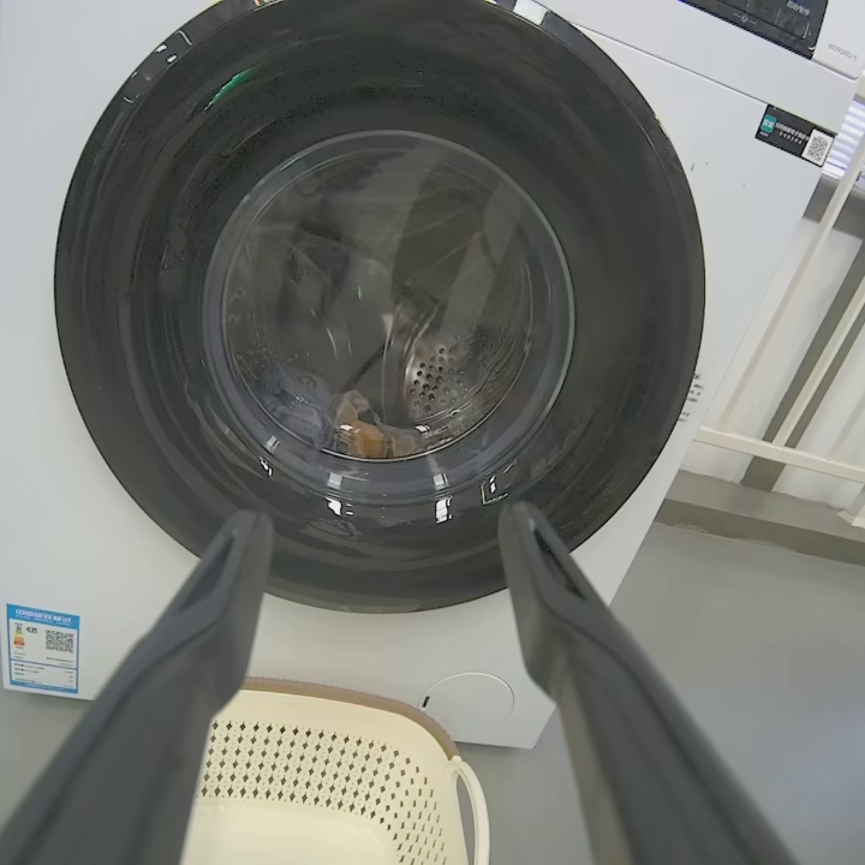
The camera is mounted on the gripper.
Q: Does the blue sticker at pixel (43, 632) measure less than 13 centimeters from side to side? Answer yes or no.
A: yes
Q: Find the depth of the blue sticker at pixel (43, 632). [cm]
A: around 51.3 centimeters
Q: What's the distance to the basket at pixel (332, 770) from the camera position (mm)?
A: around 528 millimeters
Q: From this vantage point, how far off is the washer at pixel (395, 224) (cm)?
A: around 43.0 centimeters
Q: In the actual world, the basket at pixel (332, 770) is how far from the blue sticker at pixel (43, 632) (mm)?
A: around 290 millimeters
